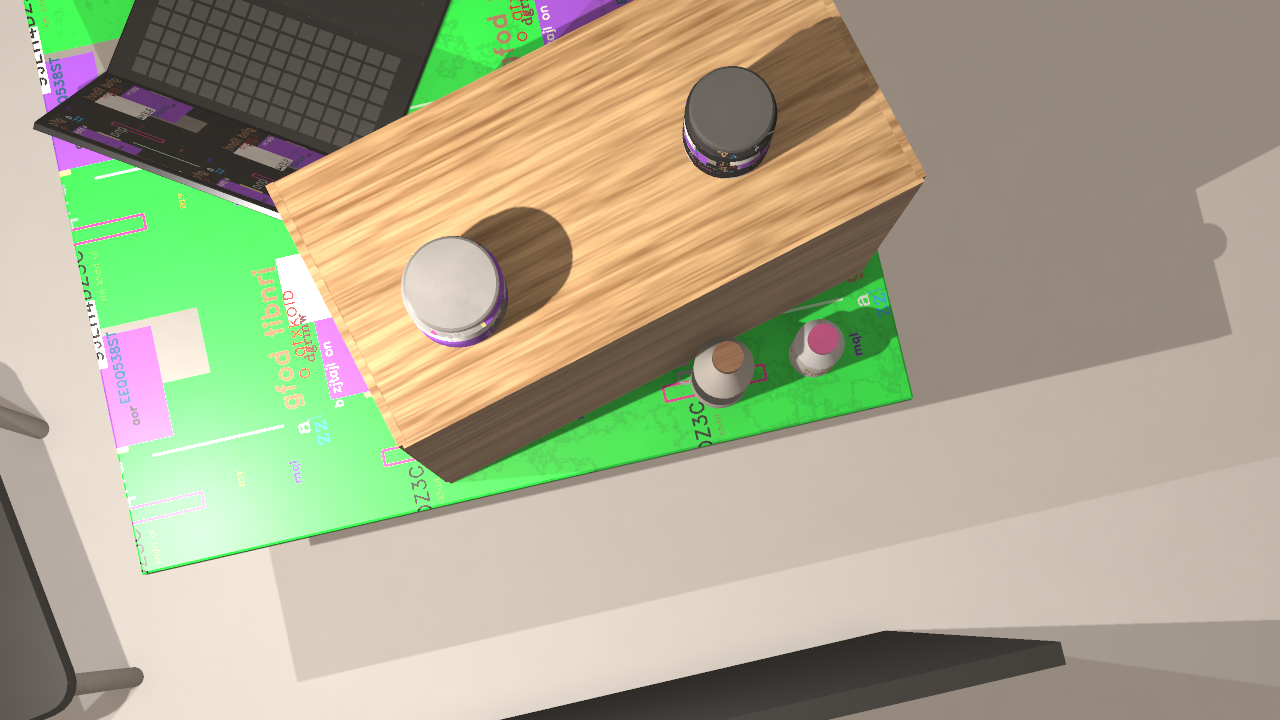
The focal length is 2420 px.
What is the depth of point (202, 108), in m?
2.56
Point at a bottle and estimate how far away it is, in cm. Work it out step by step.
Pixel: (721, 372)
Edges: (695, 359), (747, 385)
Size in pixels = √((747 - 695)² + (385 - 359)²) = 58 px
True size ≈ 5.7 cm
Depth = focal length × true size / size in pixels = 2420 × 5.7 / 58 = 237.8 cm
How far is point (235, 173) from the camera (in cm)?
242.8
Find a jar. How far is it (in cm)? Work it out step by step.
Pixel: (455, 291)
Edges: (424, 244), (486, 337)
Size in pixels = √((486 - 424)² + (337 - 244)²) = 112 px
True size ≈ 9.2 cm
Depth = focal length × true size / size in pixels = 2420 × 9.2 / 112 = 198.8 cm
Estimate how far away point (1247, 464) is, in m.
3.47
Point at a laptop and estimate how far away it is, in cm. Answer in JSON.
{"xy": [249, 87], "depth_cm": 256.0}
